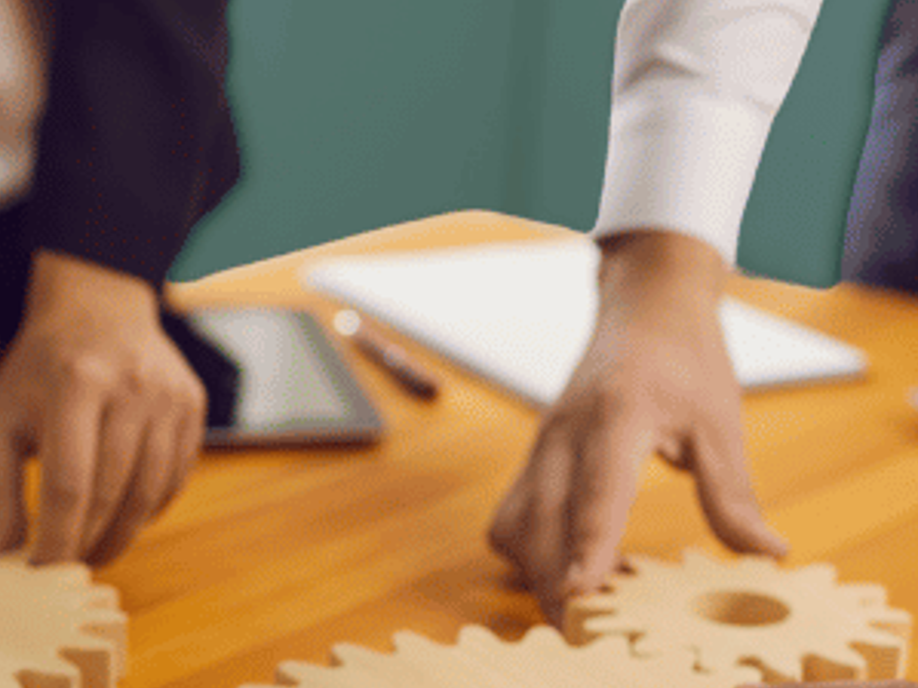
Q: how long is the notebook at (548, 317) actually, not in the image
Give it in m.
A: 0.31 meters
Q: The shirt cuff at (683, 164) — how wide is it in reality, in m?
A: 0.09 meters
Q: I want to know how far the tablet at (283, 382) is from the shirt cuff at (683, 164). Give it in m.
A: 0.23 meters
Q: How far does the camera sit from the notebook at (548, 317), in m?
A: 1.35 meters
